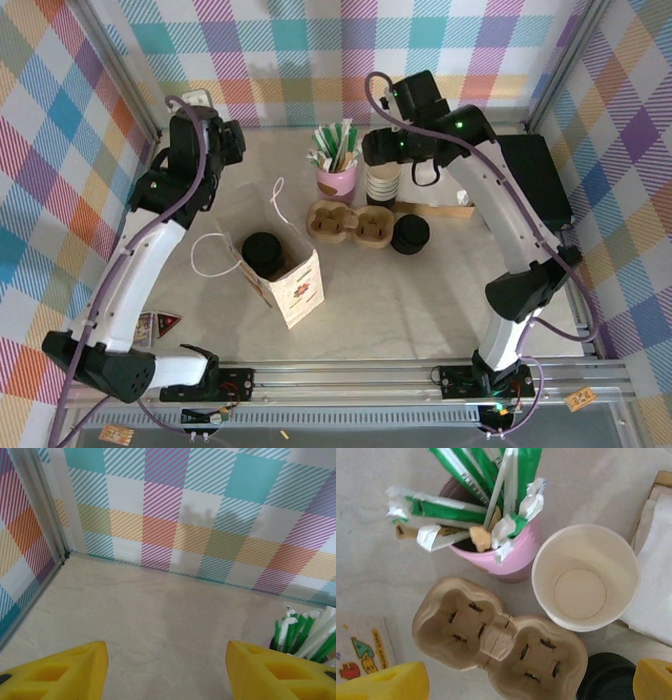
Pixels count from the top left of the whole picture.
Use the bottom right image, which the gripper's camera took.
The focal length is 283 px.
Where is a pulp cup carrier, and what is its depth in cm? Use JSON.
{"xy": [457, 619], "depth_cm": 39.1}
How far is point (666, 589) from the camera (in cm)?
34.7
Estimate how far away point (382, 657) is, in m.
0.394
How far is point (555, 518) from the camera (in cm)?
43.7
